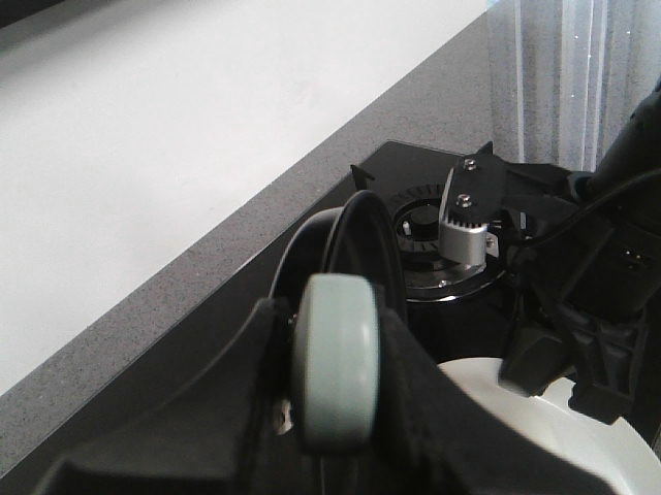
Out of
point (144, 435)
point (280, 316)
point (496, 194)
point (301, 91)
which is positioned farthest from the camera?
point (301, 91)

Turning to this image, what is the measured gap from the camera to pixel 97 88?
19.71 inches

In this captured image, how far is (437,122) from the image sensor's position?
737 mm

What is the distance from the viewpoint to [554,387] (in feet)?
1.05

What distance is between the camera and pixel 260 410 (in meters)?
0.08

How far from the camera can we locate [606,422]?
24.5cm

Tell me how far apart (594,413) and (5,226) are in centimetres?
49.5

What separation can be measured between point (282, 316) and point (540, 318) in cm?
21.5

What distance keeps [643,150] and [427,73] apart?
69.1 centimetres

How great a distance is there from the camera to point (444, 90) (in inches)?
31.78

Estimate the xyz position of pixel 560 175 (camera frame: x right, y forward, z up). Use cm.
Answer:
(12.4, 27.6, 2.6)

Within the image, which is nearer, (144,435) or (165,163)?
(144,435)

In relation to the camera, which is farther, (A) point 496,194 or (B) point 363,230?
(A) point 496,194

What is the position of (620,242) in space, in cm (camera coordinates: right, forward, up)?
(13.4, 23.7, -0.9)

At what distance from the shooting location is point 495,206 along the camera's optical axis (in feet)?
0.82

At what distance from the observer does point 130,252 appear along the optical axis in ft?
1.91

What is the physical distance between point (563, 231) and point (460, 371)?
0.12 m

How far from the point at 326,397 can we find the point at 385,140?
670 mm

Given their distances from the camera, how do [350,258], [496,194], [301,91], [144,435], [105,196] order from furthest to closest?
[301,91] → [105,196] → [496,194] → [350,258] → [144,435]

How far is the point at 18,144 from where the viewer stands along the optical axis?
18.22 inches

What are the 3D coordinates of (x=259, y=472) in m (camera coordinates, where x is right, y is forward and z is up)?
(-0.011, 0.076, -0.037)

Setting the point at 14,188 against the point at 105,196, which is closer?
the point at 14,188

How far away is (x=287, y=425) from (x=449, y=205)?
170 mm
